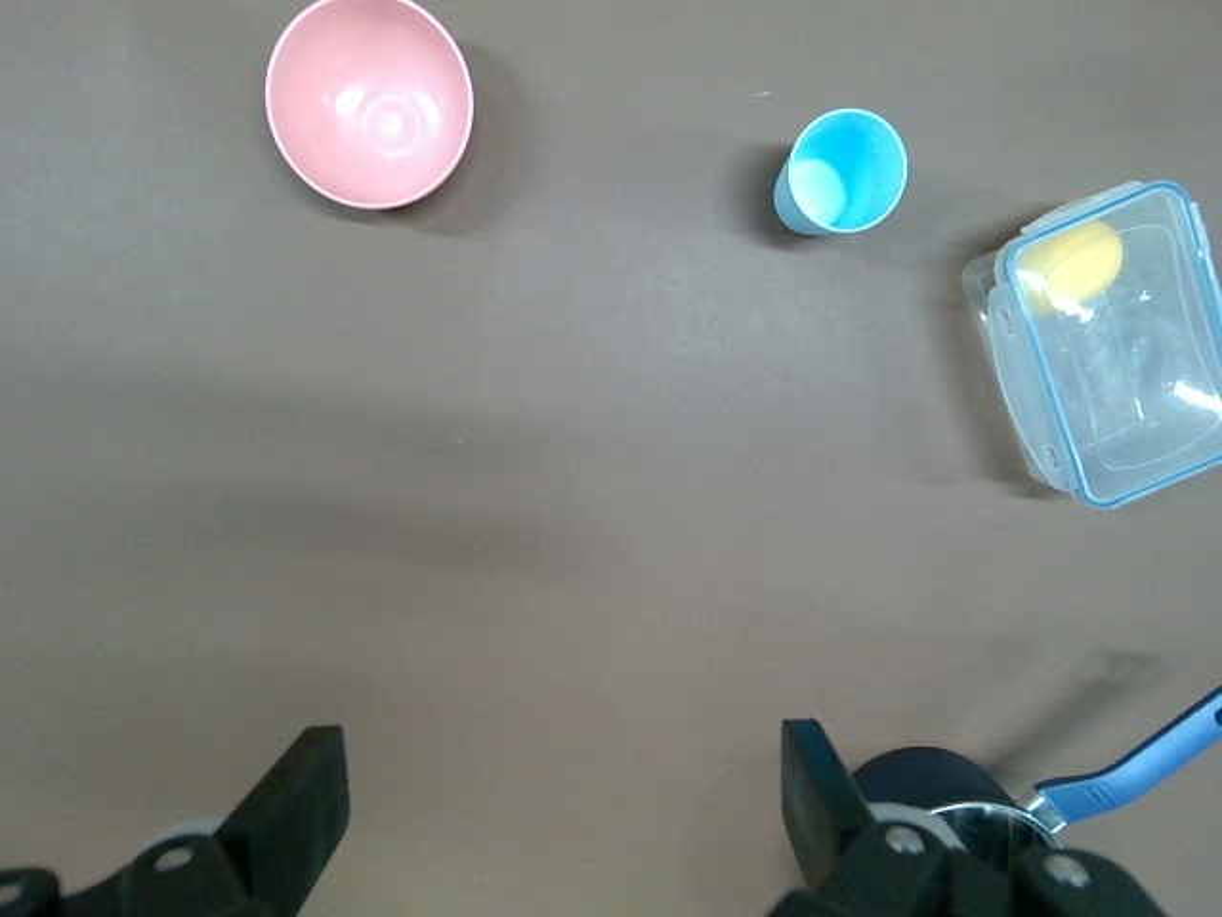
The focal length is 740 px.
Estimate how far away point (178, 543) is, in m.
0.570
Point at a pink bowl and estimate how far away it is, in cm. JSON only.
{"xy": [371, 104], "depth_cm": 51.8}
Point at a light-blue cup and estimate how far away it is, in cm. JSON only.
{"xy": [842, 180], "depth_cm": 53.5}
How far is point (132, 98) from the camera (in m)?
0.520
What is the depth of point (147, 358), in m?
0.547
